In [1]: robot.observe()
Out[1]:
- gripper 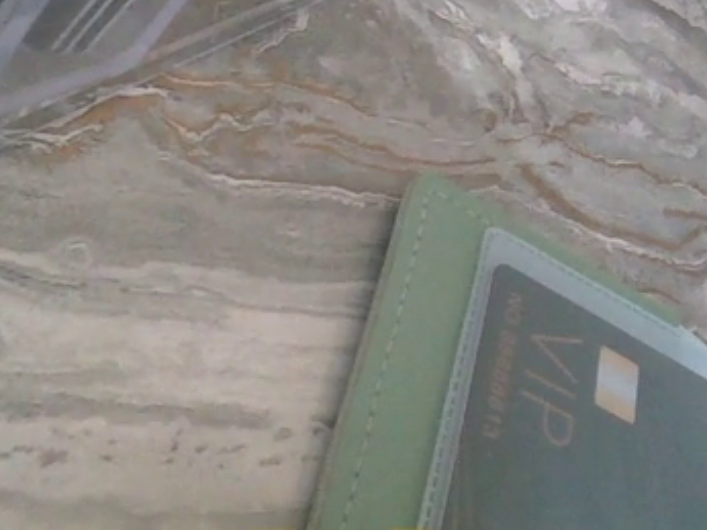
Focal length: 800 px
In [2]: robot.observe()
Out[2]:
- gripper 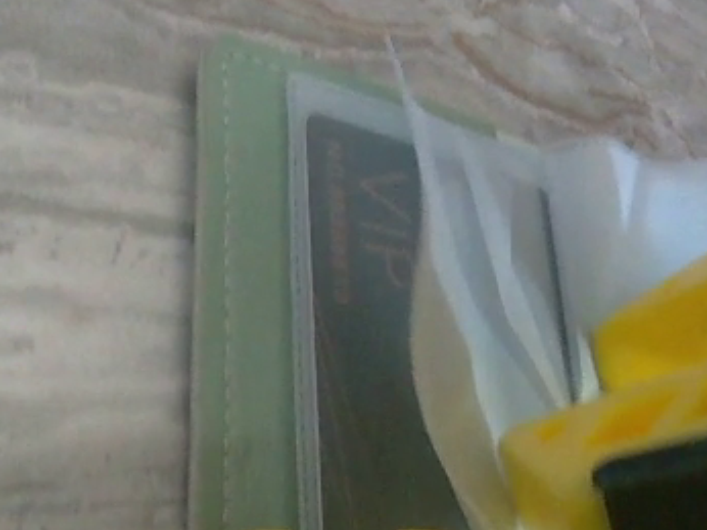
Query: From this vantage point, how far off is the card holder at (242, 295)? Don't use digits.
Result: Eleven centimetres
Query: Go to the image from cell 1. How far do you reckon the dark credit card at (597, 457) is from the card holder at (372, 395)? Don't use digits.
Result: Four centimetres
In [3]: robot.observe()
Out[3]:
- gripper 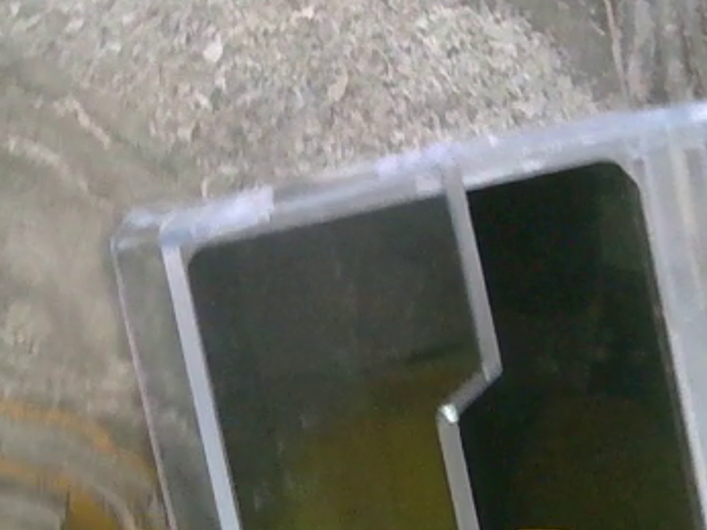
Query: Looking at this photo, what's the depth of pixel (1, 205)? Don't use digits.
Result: Ten centimetres
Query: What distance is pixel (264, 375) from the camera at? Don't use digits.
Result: Eleven centimetres
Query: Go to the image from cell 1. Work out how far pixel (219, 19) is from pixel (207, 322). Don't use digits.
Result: Five centimetres
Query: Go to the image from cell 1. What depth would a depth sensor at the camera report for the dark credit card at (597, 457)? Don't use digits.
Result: Thirteen centimetres
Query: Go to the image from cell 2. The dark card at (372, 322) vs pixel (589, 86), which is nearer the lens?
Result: The dark card at (372, 322)
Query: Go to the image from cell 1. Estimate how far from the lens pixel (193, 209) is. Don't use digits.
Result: Eleven centimetres
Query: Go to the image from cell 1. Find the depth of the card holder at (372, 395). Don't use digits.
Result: Eleven centimetres
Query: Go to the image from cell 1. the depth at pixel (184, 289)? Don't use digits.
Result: Eleven centimetres
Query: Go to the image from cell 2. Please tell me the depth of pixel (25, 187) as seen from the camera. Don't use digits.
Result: Ten centimetres
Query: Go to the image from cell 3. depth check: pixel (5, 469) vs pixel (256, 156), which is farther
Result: Pixel (256, 156)
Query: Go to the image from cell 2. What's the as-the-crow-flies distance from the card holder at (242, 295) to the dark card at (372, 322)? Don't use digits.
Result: Two centimetres
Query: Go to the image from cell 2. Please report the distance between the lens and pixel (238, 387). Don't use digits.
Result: Ten centimetres
